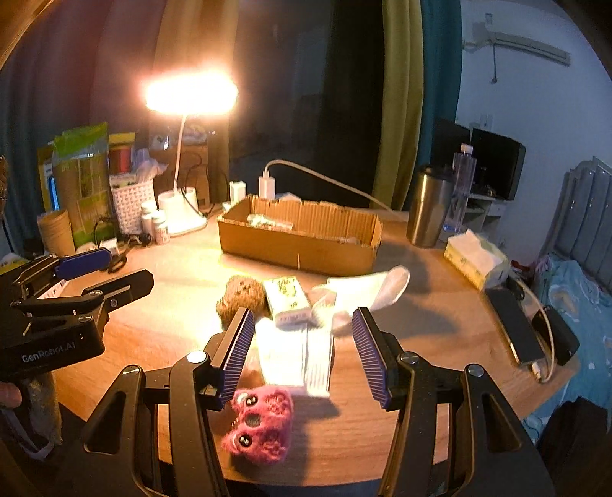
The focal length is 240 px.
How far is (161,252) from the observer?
39.2 cm

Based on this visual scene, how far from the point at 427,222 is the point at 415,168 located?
714 millimetres

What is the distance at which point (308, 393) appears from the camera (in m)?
0.194

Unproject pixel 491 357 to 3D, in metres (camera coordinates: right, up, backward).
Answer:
(0.251, -0.142, -0.212)

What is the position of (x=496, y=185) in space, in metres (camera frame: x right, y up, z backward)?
(1.398, 0.464, -1.225)

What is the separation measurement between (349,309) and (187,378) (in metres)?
0.226

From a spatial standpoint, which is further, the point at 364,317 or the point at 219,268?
the point at 219,268

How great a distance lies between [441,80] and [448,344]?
64.23 inches

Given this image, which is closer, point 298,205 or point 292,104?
point 298,205

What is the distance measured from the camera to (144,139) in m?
0.506

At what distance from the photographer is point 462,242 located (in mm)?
380

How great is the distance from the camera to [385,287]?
0.873 ft

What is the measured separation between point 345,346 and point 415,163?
3.344ft

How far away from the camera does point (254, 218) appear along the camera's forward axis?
452 mm

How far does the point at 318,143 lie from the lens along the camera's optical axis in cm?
94.5

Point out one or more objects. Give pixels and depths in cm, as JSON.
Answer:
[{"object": "pink plush toy", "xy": [258, 424], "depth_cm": 14.2}]

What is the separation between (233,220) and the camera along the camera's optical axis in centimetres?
42.4

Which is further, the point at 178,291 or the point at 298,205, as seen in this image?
the point at 298,205
